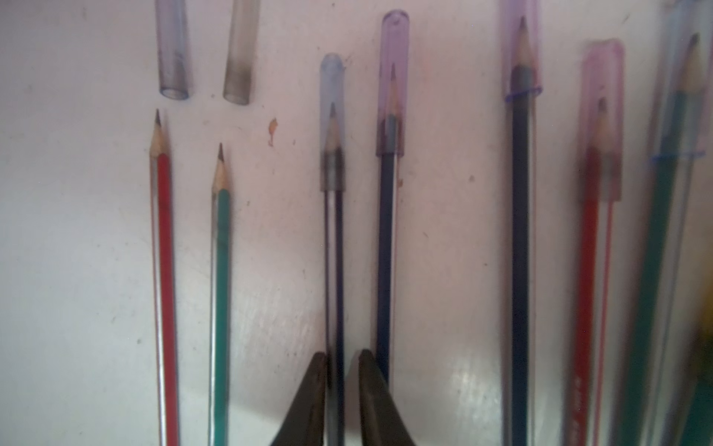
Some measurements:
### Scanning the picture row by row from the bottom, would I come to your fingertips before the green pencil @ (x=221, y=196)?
yes

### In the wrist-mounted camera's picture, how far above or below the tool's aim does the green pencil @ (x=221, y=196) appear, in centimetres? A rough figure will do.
up: 5

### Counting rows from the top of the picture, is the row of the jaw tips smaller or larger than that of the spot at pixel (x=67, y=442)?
smaller

